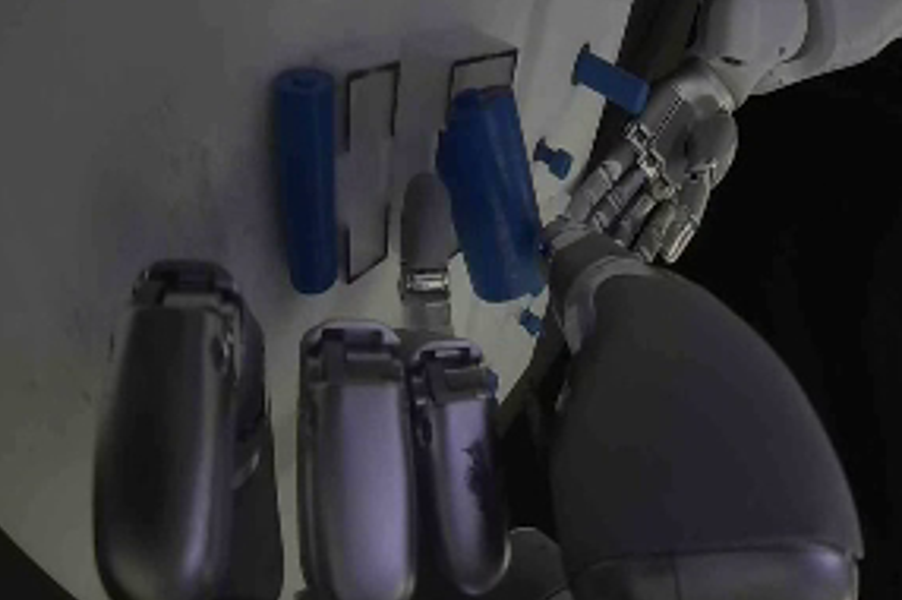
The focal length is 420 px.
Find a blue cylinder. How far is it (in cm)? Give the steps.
Location: (301, 96)
Opposite edges: (304, 71), (304, 292)
Size in pixels = 292 - 71 = 221 px
Physical size ≈ 5.0 cm
Depth = focal length · physical size / size in pixels = 420 · 5.0 / 221 = 9.5 cm
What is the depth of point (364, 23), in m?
0.104
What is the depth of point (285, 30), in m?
0.085
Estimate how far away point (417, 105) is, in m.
0.119
